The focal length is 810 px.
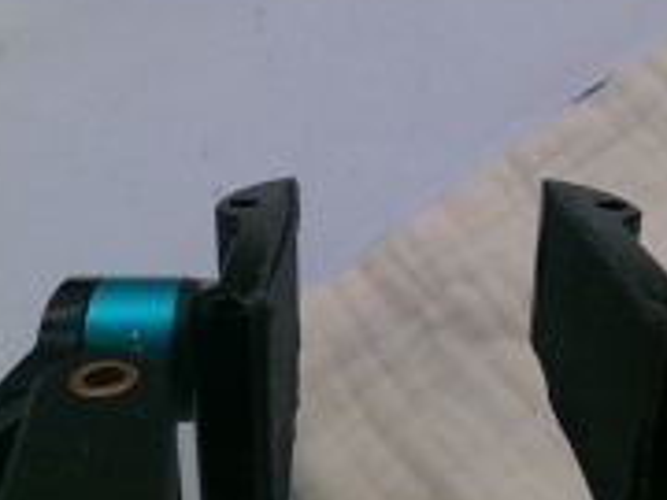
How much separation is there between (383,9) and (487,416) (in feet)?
0.400

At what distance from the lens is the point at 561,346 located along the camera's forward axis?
99 mm

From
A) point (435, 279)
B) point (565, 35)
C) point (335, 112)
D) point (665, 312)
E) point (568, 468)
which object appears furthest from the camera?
point (565, 35)

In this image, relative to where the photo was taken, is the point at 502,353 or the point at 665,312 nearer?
the point at 665,312

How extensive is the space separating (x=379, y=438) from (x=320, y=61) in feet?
0.344

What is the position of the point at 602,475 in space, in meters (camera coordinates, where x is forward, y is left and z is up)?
(0.086, -0.028, -0.024)

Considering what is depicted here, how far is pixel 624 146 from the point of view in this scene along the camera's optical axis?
21.0 centimetres

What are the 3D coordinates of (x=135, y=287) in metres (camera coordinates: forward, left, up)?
(0.084, 0.021, -0.004)

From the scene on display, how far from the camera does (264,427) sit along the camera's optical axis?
79 mm

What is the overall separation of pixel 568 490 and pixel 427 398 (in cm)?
3.3

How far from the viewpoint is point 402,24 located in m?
0.227

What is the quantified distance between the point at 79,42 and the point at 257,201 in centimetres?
13.8

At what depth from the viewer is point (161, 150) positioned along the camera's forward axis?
19.8cm

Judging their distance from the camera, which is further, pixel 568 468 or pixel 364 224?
pixel 364 224

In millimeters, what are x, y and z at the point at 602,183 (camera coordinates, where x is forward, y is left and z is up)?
(203, -68, 17)

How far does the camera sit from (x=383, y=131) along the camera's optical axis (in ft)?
0.678

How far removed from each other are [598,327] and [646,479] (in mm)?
17

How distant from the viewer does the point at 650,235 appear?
0.196m

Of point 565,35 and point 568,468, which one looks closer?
point 568,468

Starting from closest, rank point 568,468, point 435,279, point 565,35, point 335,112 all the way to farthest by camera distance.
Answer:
point 568,468, point 435,279, point 335,112, point 565,35

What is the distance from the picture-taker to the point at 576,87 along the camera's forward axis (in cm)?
22.0

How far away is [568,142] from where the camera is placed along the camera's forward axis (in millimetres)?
209

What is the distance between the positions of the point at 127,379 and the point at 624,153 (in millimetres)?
171
